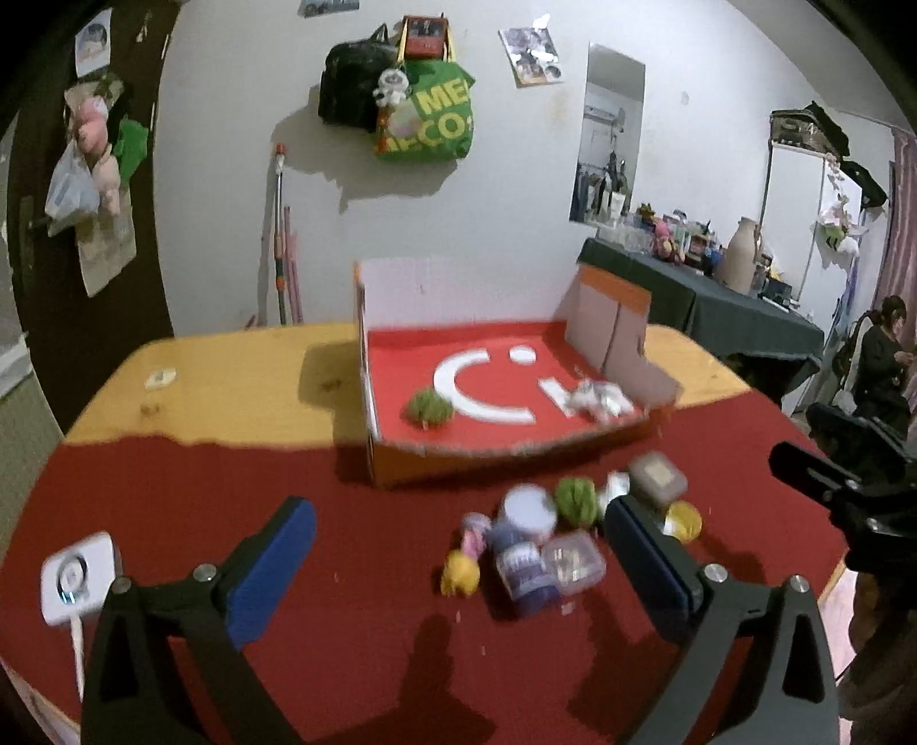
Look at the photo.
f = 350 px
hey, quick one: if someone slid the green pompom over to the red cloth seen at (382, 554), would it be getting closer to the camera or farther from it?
closer
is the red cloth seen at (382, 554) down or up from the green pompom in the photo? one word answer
down
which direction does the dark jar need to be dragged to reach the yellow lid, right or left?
right
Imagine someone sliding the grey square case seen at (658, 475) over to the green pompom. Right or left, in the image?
left
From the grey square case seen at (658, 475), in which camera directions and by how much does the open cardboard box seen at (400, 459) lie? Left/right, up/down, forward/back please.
19.0 cm left, 2.1 cm up, 1.8 cm back
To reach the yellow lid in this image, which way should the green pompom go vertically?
down
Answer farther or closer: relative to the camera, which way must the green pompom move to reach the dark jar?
closer
